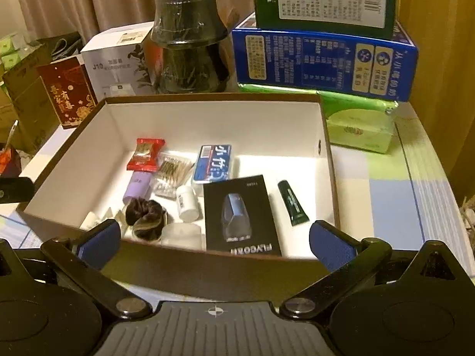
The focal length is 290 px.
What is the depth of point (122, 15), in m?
1.41
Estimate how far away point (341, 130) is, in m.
0.43
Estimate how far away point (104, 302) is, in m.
0.06
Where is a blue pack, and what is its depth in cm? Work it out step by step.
Position in the image: (214, 163)
Endpoints: (195, 164), (229, 164)
Size in pixels = 229 - 195 = 34 px
Physical size: about 5.0 cm
Depth = focal length * physical size / size in pixels = 290 * 5.0 / 34 = 42.6 cm
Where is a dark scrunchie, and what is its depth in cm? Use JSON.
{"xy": [145, 217], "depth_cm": 35.7}
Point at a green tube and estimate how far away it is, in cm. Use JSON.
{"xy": [293, 208], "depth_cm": 36.5}
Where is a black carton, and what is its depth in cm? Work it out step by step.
Position in the image: (241, 217)
Endpoints: (205, 224), (272, 214)
Size in pixels = sqrt((272 - 205)^2 + (224 - 214)^2) = 68 px
Physical size: about 7.7 cm
Depth = focal length * physical size / size in pixels = 290 * 7.7 / 68 = 32.8 cm
